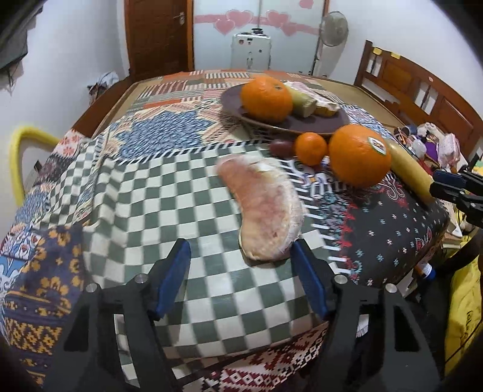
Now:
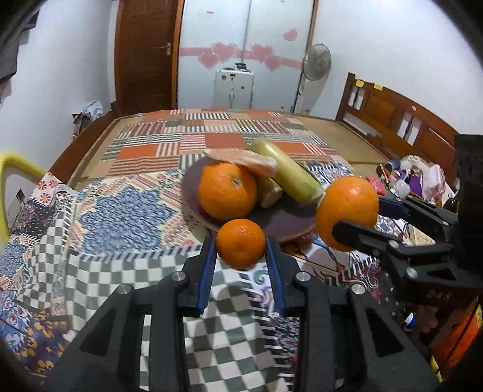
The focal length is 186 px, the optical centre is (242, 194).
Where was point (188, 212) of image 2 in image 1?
[226, 122]
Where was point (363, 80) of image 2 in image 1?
[380, 48]
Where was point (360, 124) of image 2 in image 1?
[378, 91]
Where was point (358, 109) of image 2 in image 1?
[376, 75]
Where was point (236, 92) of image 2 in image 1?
[253, 55]
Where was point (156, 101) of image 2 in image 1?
[172, 68]
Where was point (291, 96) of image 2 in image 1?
[309, 61]
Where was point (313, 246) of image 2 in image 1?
hidden
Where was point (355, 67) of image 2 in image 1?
[372, 35]
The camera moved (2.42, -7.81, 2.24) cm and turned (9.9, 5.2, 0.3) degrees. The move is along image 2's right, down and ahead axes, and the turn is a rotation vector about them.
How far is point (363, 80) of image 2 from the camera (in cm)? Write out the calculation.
Same point in image 1: (380, 48)
Lens distortion: too large to triangulate
Depth by eye ≈ 112.1 cm
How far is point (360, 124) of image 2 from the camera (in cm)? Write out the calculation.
Same point in image 1: (378, 91)
Lens distortion: too large to triangulate
Depth by eye ≈ 129.3 cm
